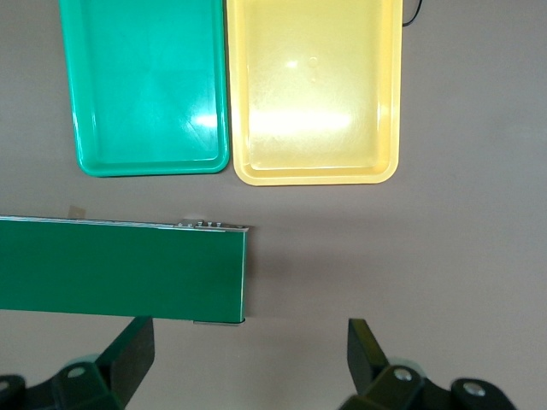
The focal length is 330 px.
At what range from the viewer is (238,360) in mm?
613

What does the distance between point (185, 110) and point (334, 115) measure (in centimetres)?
24.7

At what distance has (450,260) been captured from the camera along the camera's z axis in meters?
0.58

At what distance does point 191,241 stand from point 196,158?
14.4 centimetres

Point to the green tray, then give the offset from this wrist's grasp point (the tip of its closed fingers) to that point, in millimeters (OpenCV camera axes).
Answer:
(146, 84), offset (-204, -261, 382)

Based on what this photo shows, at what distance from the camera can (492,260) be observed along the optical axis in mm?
576

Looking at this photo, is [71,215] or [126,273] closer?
[126,273]

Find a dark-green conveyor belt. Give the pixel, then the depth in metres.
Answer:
(120, 269), 0.518 metres

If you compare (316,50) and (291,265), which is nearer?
(316,50)

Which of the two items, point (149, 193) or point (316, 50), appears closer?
point (316, 50)

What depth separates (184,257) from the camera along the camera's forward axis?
0.51 metres

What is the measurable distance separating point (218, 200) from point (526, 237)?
538mm

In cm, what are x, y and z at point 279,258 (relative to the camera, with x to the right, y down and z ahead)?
(0.6, 9.2, 58.3)

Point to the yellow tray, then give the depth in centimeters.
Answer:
[312,84], 54.0 centimeters

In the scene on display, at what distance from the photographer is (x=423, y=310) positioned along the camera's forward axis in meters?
0.59

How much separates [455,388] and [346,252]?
48.8 cm

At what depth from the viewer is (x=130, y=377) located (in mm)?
126

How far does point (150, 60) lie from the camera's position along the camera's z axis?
1.772 ft

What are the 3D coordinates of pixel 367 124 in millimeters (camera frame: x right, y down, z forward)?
(153, -136, 548)

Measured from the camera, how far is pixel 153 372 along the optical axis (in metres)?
0.62
